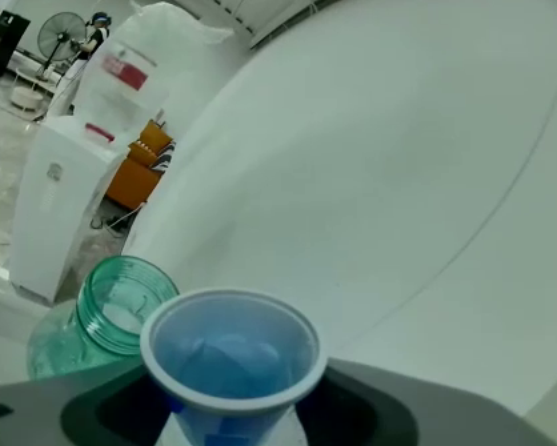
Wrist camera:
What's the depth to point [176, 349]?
~7.7 centimeters

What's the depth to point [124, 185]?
~146.4 centimeters

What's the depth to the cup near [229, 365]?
~8.6 centimeters

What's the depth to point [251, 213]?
~28.7 centimeters

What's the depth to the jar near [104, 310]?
~8.0 centimeters

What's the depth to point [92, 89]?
~41.7 centimeters

